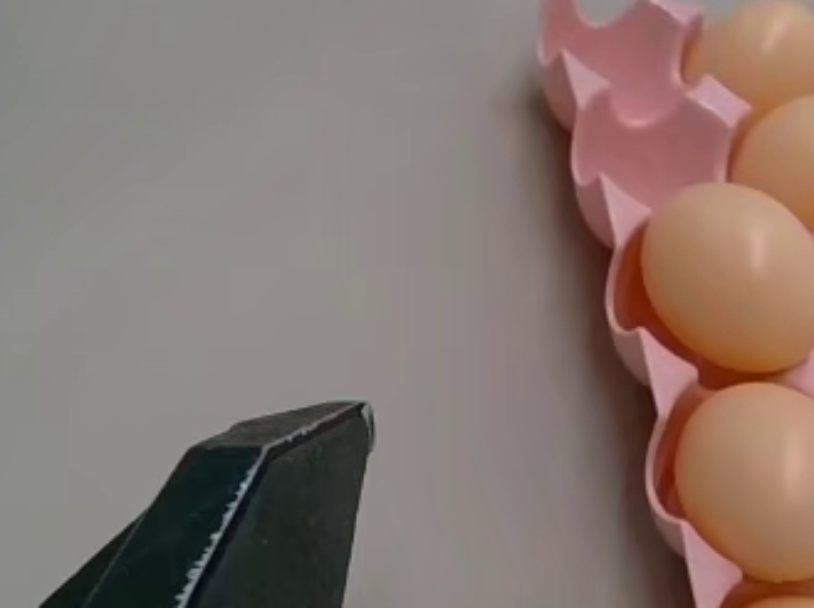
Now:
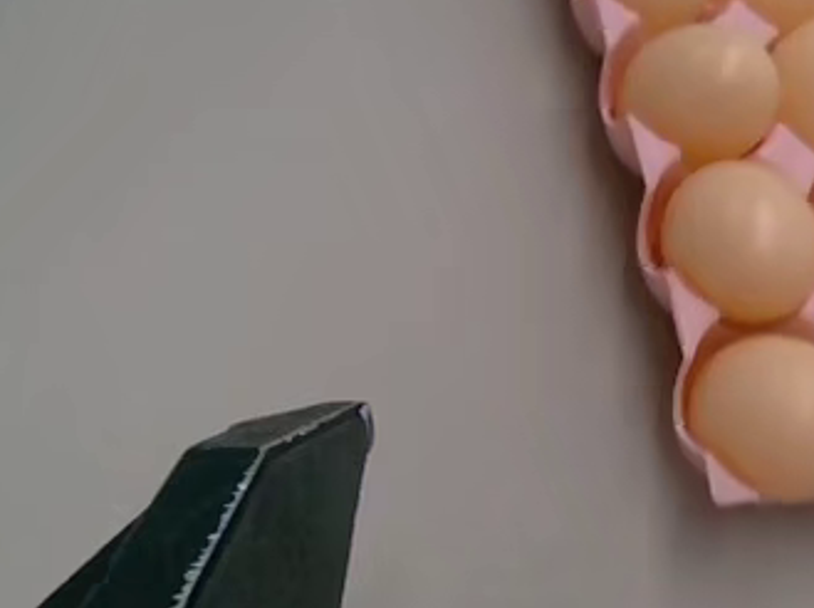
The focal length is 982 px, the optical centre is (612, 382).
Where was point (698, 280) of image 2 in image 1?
[718, 533]
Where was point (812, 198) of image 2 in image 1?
out of view
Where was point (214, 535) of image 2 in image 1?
on the gripper
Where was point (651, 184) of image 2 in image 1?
[664, 411]
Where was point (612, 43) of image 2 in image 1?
[621, 241]
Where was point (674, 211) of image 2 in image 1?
[689, 443]
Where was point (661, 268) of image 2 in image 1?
[675, 515]
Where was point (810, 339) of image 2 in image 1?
out of view
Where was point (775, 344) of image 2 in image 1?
out of view
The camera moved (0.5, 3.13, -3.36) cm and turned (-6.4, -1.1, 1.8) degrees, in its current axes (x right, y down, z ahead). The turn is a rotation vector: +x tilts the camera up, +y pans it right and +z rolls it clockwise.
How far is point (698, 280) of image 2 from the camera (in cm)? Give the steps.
Match in image 1: (718, 533)
Lens distortion: small
With the camera's turn undone = (718, 533) rotated by (6.4, 1.1, -1.8) degrees = (739, 419)
Disparity in y = 419 - 280 = 139 px
Pixels from centre = 419 - 382 = 37 px
Depth = (focal length * move down - pixels from centre * move ahead) / disparity = (982 * 3.13 - 37 * (-3.36)) / 139 = (3073.66 - (-124.32)) / 139 = 3197.98 / 139 = 23.0 cm
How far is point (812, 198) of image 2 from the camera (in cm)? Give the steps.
Match in image 1: out of view, so can't triangulate
Estimated depth: about 26.9 cm
